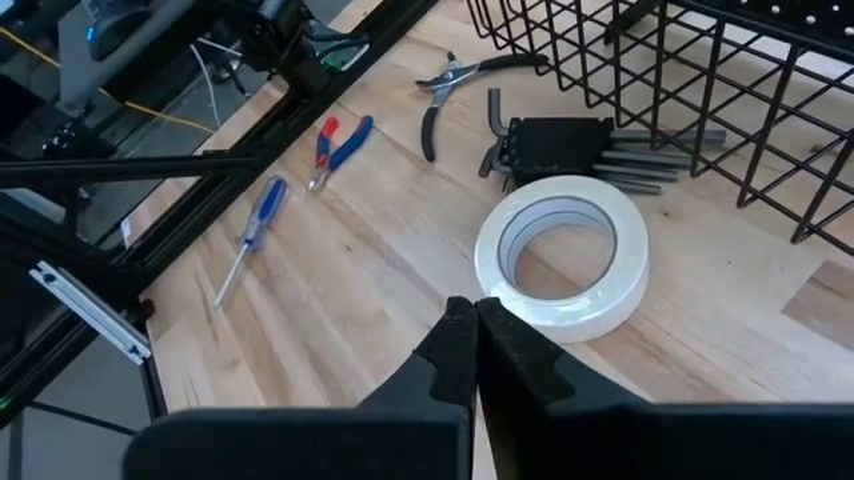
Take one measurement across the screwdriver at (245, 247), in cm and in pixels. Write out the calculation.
Actual size ≈ 16.5 cm
Edges: (216, 309), (280, 178)
Size in pixels = √((280 − 216)² + (309 − 178)²) = 146 px
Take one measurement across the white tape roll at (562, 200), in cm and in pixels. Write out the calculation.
Actual size ≈ 11.7 cm
Edges: (499, 205), (638, 301)
Size in pixels = √((638 − 499)² + (301 − 205)²) = 169 px
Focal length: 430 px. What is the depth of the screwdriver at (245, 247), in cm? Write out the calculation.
Distance = focal length × actual size / size in pixels = 430 × 16.5 / 146 = 48.6 cm
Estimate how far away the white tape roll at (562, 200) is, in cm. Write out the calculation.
Distance = focal length × actual size / size in pixels = 430 × 11.7 / 169 = 29.8 cm
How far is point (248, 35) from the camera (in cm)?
47.6
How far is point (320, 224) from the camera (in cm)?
46.5
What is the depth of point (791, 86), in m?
0.315
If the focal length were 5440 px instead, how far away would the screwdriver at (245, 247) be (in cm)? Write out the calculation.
Distance = focal length × actual size / size in pixels = 5440 × 16.5 / 146 = 614.8 cm
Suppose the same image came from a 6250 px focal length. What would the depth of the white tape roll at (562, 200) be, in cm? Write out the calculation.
Distance = focal length × actual size / size in pixels = 6250 × 11.7 / 169 = 432.7 cm
